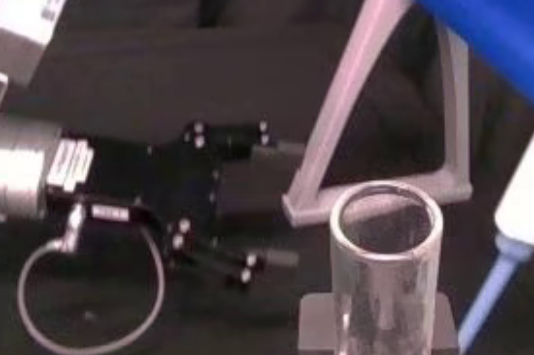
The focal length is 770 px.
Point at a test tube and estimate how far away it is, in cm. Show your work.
Location: (385, 222)
Edge pixels: (336, 326), (432, 326)
Apparent size = 432 - 336 = 96 px
Real size ≈ 1.6 cm
Depth = focal length · real size / apparent size = 770 · 1.6 / 96 = 12.8 cm
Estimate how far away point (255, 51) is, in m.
0.86
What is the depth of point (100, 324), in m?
0.50
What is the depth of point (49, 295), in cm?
51.1
